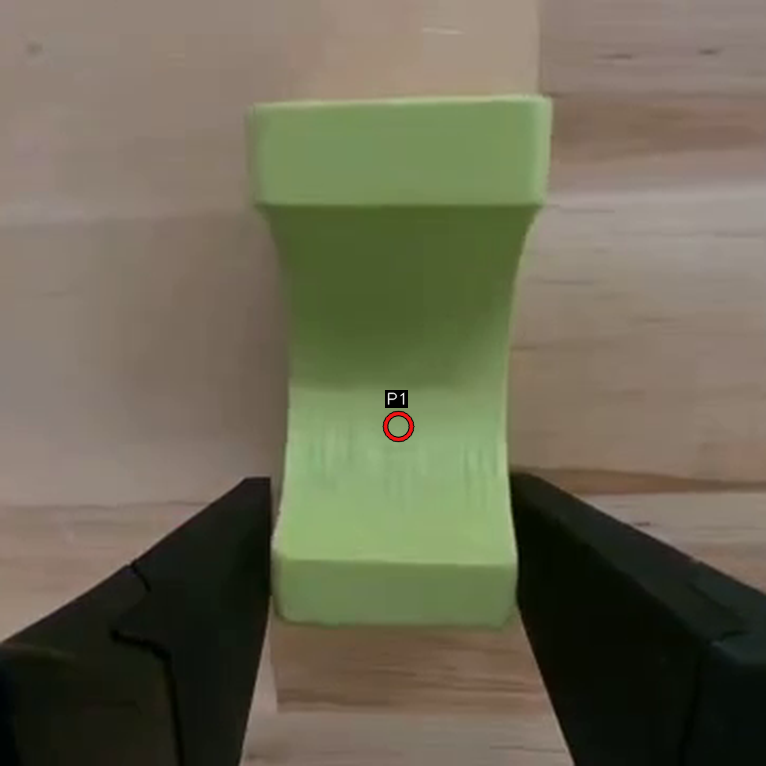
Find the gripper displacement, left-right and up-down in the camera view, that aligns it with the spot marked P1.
left 0.2 centimeters and up 1.9 centimeters
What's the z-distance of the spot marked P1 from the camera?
9.0 centimeters
